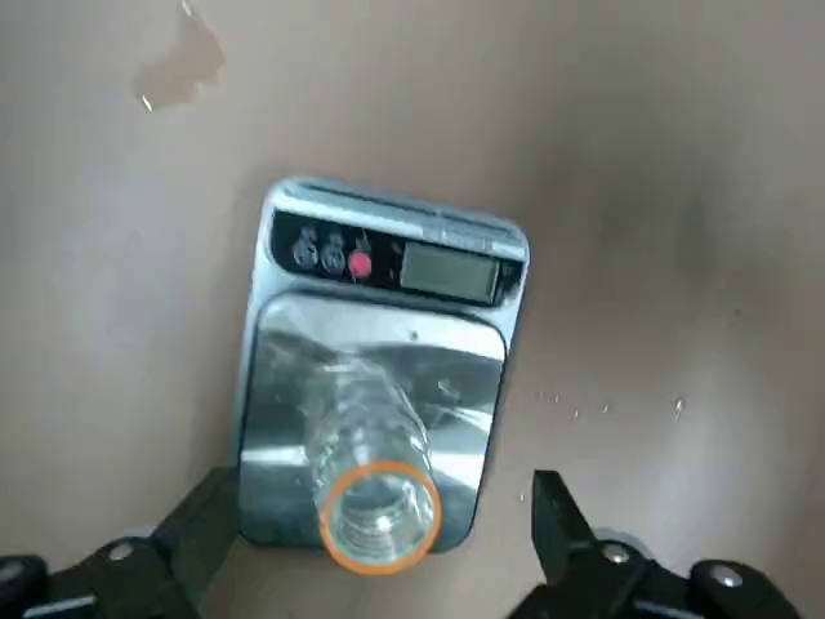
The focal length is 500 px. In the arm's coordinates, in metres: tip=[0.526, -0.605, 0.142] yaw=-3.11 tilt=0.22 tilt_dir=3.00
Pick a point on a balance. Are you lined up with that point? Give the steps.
Balance: at (402, 284)
Going straight down, the gripper lands at: (355, 375)
Error right in the image ≈ 0.029 m
Error up in the image ≈ 0.048 m
Image right, in the arm's axes = (cos(yaw), sin(yaw)) = (cos(-3.11), sin(-3.11)) = (-1.000, -0.032)
Image up, in the arm's axes = (-sin(yaw), cos(yaw)) = (0.032, -1.000)
Move = error right × image right + error up × image up = 0.029 × (-1.000, -0.032) + 0.048 × (0.032, -1.000) = (-0.027, -0.049) m
Target = tip + move = (0.526, -0.605) + (-0.027, -0.049) = (0.499, -0.654) m
Length of the move = √((-0.027)² + (-0.049)²) = 0.056 m
Lined up (within 0.02 m)? 0.056 ≥ 0.02, so no
